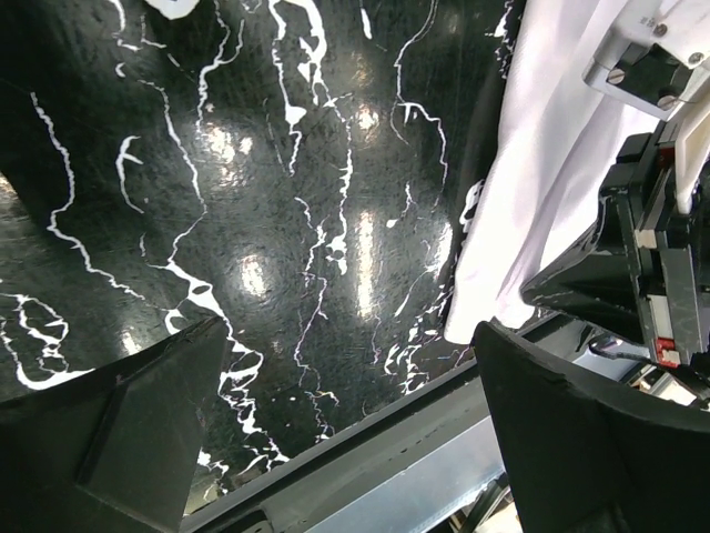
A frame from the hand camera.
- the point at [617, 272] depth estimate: 225 mm.
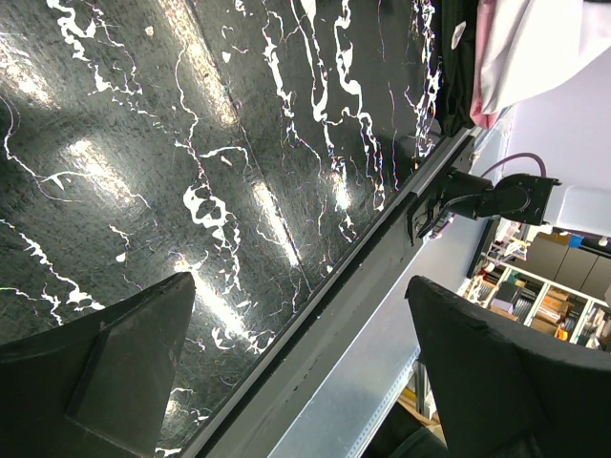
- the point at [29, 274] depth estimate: 187 mm.
